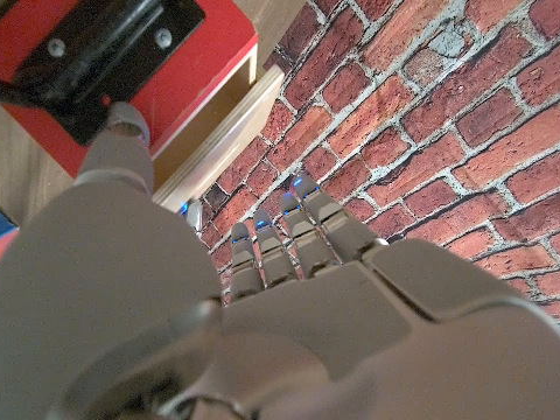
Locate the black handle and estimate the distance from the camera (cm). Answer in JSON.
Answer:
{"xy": [67, 58], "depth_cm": 10.5}

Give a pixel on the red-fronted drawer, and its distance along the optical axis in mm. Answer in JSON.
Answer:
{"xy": [197, 68], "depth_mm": 122}

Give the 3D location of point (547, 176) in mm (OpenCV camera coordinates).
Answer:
(457, -52, 488)

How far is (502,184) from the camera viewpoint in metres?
0.514

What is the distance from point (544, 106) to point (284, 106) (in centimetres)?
43.4

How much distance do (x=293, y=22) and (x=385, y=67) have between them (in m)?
0.187

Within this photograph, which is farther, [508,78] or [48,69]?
[508,78]

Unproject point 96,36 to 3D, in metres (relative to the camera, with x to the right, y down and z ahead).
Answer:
(-0.078, -0.067, 0.105)

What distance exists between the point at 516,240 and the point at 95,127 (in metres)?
0.705

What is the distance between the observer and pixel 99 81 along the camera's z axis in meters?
0.109

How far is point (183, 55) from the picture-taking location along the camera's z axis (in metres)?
0.119

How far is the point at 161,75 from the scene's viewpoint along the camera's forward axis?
0.119 metres

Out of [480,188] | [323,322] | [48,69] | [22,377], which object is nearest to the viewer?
[22,377]

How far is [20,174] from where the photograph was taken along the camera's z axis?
20.3cm

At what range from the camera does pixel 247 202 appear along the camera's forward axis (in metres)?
0.739

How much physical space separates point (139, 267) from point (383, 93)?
1.813 feet

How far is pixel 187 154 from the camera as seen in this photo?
0.191m

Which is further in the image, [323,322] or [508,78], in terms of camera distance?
[508,78]

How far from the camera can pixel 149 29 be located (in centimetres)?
11.2
